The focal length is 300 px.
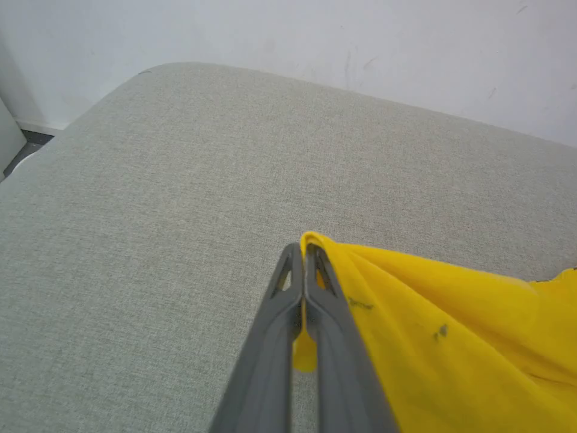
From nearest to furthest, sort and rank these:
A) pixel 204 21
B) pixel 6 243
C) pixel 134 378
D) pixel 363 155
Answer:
pixel 134 378 < pixel 6 243 < pixel 363 155 < pixel 204 21

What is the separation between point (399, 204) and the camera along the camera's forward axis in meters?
0.245

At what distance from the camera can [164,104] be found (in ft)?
1.114

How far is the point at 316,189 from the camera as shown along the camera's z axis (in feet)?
0.820

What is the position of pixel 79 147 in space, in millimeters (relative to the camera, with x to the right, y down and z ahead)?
(-196, -65, 286)

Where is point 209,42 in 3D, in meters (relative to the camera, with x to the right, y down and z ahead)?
(-0.155, -0.339, 0.574)

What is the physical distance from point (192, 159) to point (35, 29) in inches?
25.36

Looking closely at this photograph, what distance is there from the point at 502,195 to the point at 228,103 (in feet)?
1.019

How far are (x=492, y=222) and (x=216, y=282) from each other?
22.9 cm

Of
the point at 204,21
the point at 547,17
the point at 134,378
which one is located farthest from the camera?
the point at 204,21

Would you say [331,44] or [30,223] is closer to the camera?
[30,223]

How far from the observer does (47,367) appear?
6.38 inches

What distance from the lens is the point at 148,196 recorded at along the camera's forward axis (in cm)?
23.8

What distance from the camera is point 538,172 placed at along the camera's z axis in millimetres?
295

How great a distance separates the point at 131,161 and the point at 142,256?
0.106 m

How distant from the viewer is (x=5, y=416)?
148 mm

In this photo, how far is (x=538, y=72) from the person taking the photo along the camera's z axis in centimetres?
46.0

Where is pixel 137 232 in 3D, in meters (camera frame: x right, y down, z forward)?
(-0.106, 0.011, 0.216)

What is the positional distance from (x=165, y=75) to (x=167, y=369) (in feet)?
1.226

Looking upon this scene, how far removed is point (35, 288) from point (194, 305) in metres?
0.100

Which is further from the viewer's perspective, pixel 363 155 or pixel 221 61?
pixel 221 61

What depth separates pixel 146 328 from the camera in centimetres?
17.5

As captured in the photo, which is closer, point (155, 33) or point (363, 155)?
point (363, 155)
